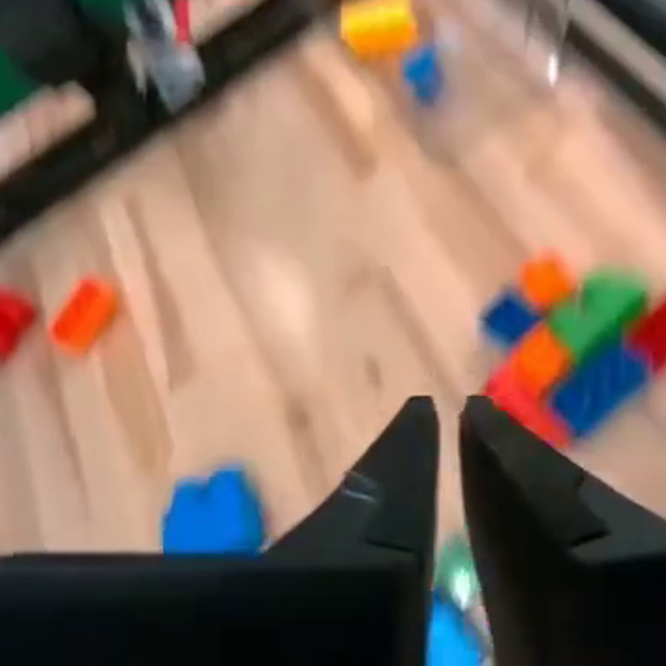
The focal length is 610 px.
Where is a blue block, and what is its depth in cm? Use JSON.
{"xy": [610, 378], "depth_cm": 38.1}
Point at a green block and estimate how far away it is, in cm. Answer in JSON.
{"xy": [588, 319], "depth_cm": 39.1}
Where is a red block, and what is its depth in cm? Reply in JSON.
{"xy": [663, 331], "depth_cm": 38.2}
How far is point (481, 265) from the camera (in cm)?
46.6
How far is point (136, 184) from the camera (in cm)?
62.3
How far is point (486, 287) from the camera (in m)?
0.457
